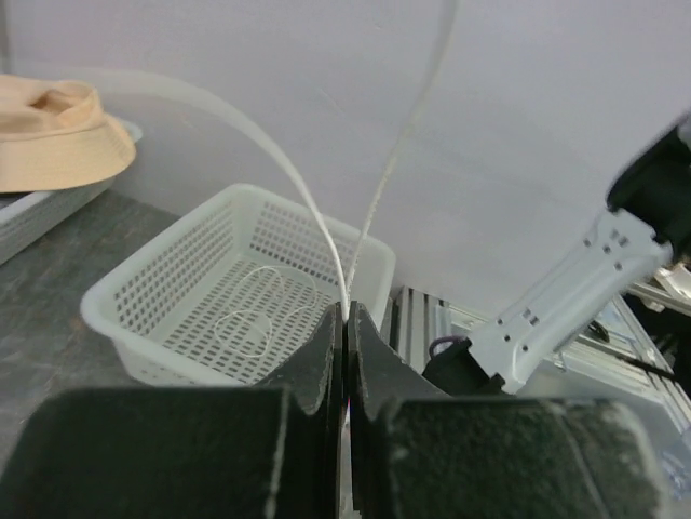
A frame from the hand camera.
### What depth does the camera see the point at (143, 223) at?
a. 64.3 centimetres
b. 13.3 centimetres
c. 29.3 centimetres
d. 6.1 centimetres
a

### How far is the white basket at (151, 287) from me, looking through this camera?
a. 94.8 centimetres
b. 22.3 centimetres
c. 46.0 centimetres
c

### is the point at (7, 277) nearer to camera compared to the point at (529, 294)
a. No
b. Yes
a

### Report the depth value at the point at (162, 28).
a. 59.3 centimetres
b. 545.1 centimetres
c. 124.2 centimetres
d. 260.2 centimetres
a

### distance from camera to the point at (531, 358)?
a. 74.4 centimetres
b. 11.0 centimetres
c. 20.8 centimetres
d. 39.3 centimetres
d

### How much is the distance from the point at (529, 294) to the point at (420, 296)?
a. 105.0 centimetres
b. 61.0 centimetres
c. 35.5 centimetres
c

